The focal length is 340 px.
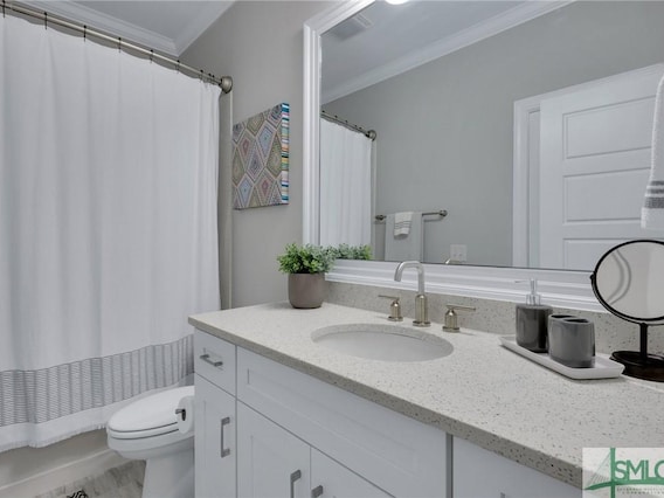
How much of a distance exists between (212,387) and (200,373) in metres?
0.09

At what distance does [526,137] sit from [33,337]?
193 centimetres

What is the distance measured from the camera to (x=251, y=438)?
3.00 feet

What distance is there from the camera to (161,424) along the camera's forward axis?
1.32 metres

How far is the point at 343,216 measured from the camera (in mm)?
1479

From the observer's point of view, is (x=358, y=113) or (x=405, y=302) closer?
(x=405, y=302)

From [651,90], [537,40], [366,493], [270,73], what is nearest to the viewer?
[366,493]

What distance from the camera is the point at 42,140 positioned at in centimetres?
142

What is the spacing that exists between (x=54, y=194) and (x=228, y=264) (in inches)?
34.2

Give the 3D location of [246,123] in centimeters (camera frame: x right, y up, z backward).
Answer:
(-47, 68, -186)

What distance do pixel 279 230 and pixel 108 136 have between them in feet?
2.97

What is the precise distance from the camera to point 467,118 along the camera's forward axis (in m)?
1.09

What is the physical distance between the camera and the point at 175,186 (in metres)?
1.80

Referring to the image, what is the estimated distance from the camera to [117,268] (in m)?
1.59

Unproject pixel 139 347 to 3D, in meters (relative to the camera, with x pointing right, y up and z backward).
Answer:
(-0.93, -0.48, -1.64)

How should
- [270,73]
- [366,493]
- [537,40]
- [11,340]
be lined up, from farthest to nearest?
[270,73] > [11,340] > [537,40] > [366,493]

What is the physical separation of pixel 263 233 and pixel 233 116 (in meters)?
0.76

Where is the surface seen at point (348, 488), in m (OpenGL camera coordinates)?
(0.03, -0.46, -0.66)

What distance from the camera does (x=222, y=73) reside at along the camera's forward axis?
205 centimetres

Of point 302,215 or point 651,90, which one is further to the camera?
point 302,215

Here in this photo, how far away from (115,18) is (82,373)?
6.97 feet

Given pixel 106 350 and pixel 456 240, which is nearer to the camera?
pixel 456 240

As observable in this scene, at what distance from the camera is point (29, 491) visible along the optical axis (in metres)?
1.49
